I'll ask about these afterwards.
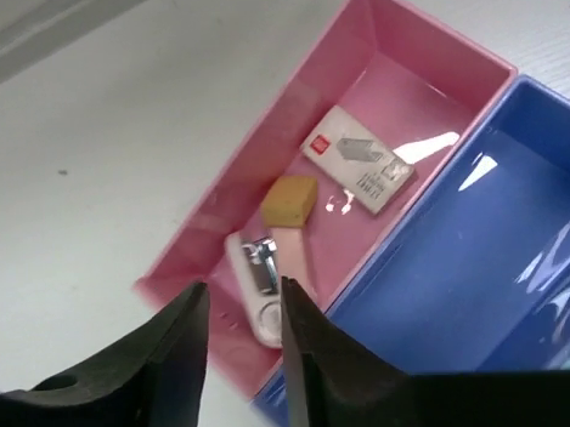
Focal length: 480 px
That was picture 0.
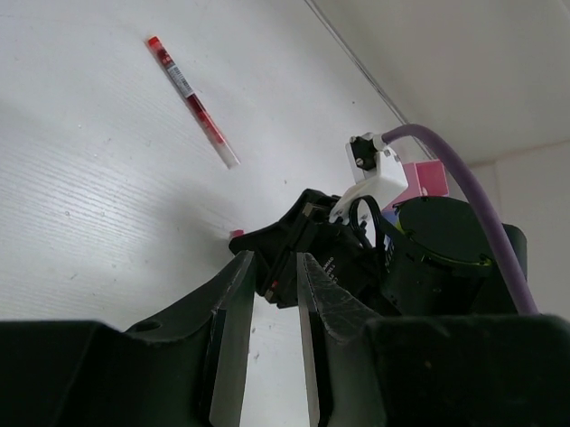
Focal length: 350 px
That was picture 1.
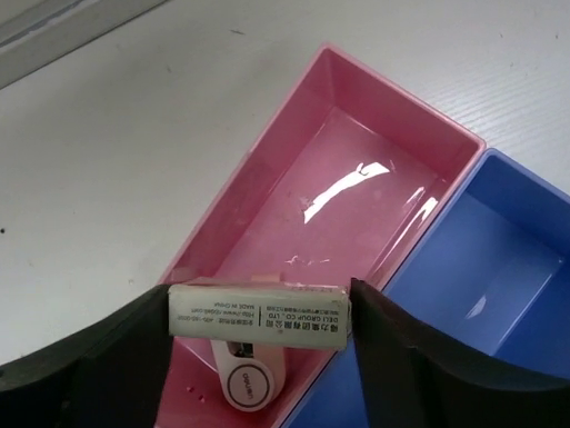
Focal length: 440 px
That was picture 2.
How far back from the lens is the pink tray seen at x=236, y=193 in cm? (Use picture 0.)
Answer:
About 23.2 cm
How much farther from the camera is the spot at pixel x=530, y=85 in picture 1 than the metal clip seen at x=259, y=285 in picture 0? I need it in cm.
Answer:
42.6 cm
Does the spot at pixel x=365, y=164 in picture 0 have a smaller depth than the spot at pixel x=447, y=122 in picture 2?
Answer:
No
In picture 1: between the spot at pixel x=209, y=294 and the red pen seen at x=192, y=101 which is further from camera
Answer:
The red pen seen at x=192, y=101
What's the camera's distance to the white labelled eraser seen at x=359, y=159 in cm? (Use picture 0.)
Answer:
About 24.3 cm
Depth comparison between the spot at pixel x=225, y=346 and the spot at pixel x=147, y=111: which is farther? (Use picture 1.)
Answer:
The spot at pixel x=147, y=111
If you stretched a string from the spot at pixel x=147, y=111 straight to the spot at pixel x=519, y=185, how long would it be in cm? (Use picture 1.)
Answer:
About 87.1 cm
